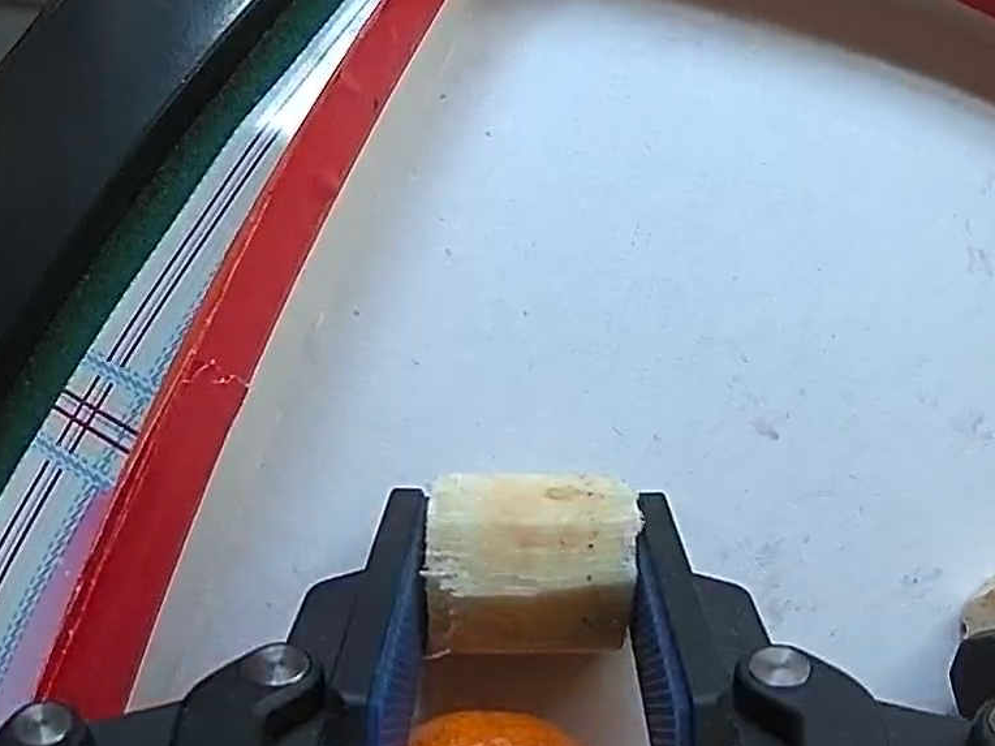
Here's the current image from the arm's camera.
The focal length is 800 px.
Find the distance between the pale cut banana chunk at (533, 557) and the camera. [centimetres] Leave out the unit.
10.3

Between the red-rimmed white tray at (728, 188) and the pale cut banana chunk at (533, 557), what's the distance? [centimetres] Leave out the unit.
9.2

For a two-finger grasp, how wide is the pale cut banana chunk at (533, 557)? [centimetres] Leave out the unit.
2.8

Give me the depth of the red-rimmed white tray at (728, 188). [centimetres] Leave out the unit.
16.2

